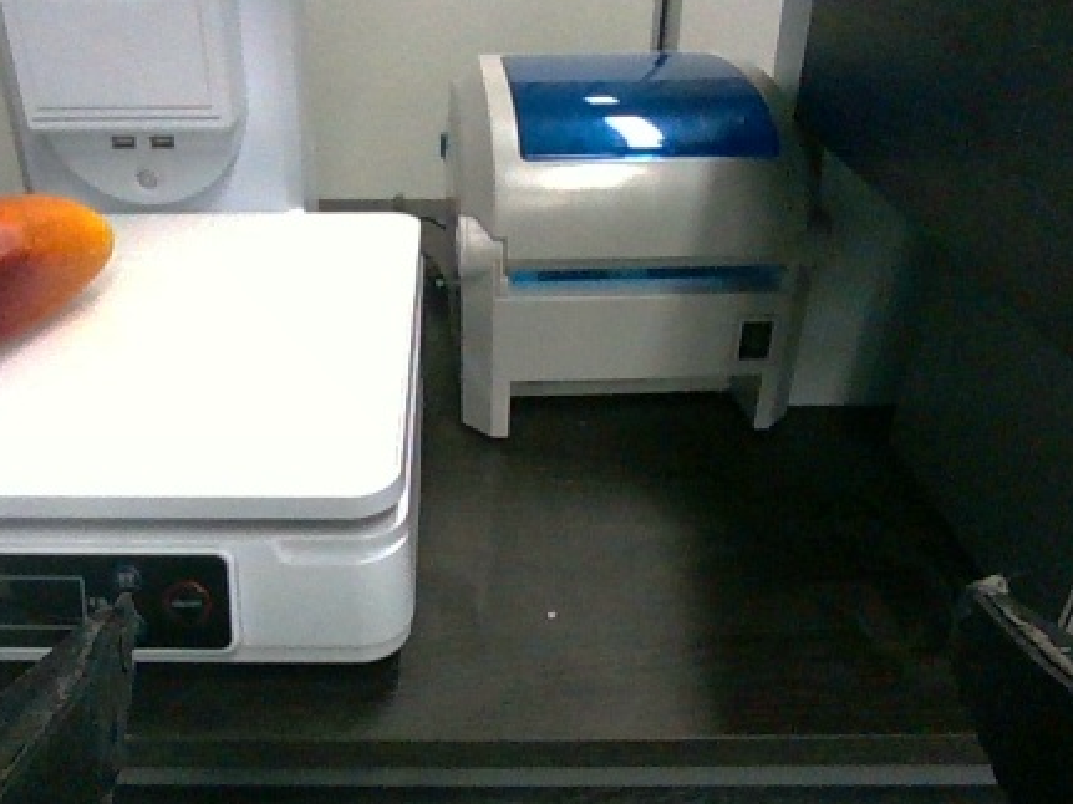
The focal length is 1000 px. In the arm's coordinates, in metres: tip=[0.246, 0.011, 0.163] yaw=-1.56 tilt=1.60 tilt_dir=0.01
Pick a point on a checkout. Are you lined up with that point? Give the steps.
Checkout: pixel (618, 613)
Going straight down, the gripper lands: below the image
Gap right in the image ≈ 0.066 m
Gap up in the image ≈ 0.249 m
Image right, in the arm's axes = (cos(yaw), sin(yaw)) = (cos(-1.56), sin(-1.56)) = (0.011, -1.000)
Image up, in the arm's axes = (-sin(yaw), cos(yaw)) = (1.000, 0.011)
Move = gap right * image right + gap up * image up = 0.066 * (0.011, -1.000) + 0.249 * (1.000, 0.011) = (0.250, -0.063) m
New position = tip + move = (0.246, 0.011) + (0.250, -0.063) = (0.496, -0.052) m
Distance to move = sqrt(0.250^2 + (-0.063)^2) = 0.258 m
Lined up (within 0.02 m)? 0.258 >= 0.02, so no
